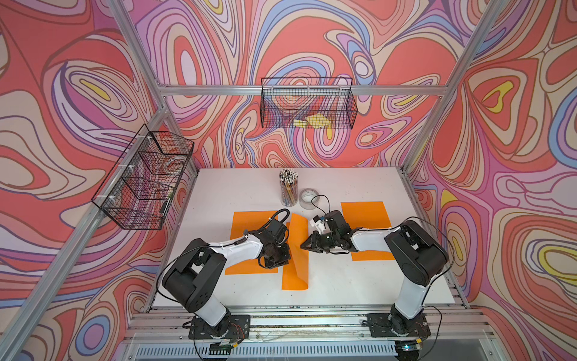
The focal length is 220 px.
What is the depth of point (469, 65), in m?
0.828
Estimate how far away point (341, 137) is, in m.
1.127
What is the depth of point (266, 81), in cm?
91.6
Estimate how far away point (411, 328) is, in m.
0.690
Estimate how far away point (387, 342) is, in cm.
72.4
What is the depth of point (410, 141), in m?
1.148
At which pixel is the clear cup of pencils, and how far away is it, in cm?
(288, 177), 94.7 cm
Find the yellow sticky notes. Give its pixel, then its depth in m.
(317, 120), 0.931 m
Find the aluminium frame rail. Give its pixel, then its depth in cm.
(191, 334), 73.2 cm
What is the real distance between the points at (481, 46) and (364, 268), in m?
0.908
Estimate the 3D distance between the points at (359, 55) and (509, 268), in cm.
87.5
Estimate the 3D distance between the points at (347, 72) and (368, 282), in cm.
83.7
